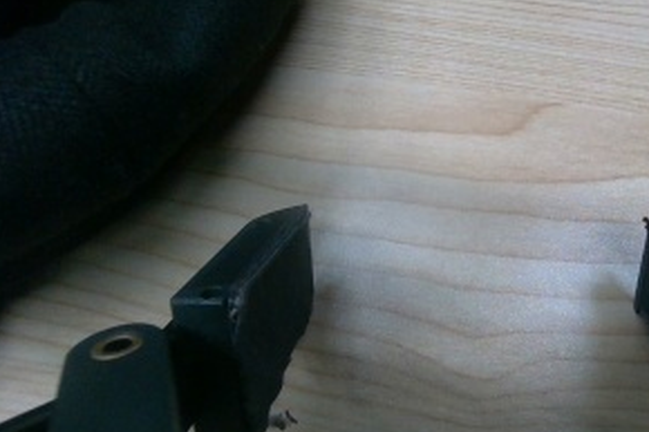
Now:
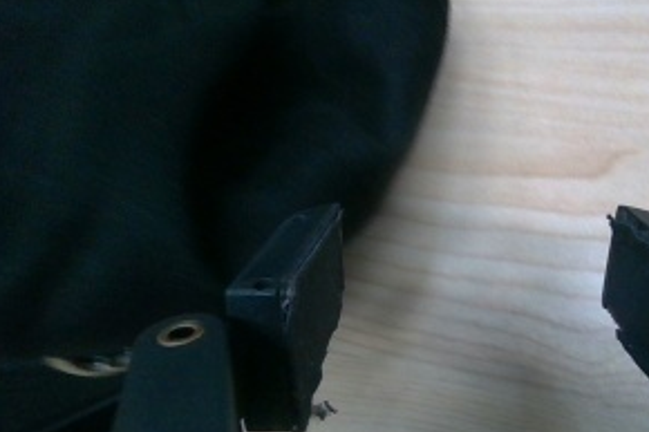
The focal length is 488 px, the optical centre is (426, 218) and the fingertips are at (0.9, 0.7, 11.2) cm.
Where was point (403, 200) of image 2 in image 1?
[253, 158]
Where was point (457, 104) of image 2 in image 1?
[338, 40]
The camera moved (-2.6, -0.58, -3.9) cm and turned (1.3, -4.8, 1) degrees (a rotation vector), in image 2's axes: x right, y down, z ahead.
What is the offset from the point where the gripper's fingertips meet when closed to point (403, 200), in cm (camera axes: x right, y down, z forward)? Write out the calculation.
Same point in image 1: (253, 158)
Lens distortion: small
With the camera's turn undone = (253, 158) rotated by (-1.3, 4.8, -1) degrees = (297, 173)
Shift in x = 297 - 403 = -106 px
Pixels from centre = 297 - 426 = -129 px
Depth = (focal length * move right - pixels from centre * move ahead) / shift = (488 * (-2.6) - (-129) * (-3.9)) / (-106) = (-1268.8 - 503.1) / (-106) = -1771.9 / (-106) = 16.7 cm
Right of the camera = (x - centre x) * depth / focal length = (403 - 426) * 16.7 / 488 = -0.8 cm
Down from the camera = (y - centre y) * depth / focal length = (200 - 218) * 16.7 / 488 = -0.6 cm
Offset = (right, down, depth) - fingertips = (-0.8, -0.6, 16.7) - (0.9, 0.7, 11.2) = (-1.7, -1.3, 5.5) cm
If I closed now, would that point be between the fingertips? no
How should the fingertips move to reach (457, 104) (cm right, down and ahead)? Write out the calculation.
Same point in image 1: (338, 40)
Lens distortion: small
With the camera's turn undone = (338, 40) rotated by (-1.3, 4.8, -1) degrees = (377, 56)
Shift in x = 377 - 457 = -80 px
Pixels from centre = 377 - 426 = -49 px
Depth = (focal length * move right - pixels from centre * move ahead) / shift = (488 * (-2.6) - (-49) * (-3.9)) / (-80) = (-1268.8 - 191.1) / (-80) = -1459.9 / (-80) = 18.2 cm
Right of the camera = (x - centre x) * depth / focal length = (457 - 426) * 18.2 / 488 = 1.2 cm
Down from the camera = (y - centre y) * depth / focal length = (104 - 218) * 18.2 / 488 = -4.3 cm
Offset = (right, down, depth) - fingertips = (1.2, -4.3, 18.2) - (0.9, 0.7, 11.2) = (0.3, -5.0, 7.0) cm
If I closed now, would that point be between the fingertips? no
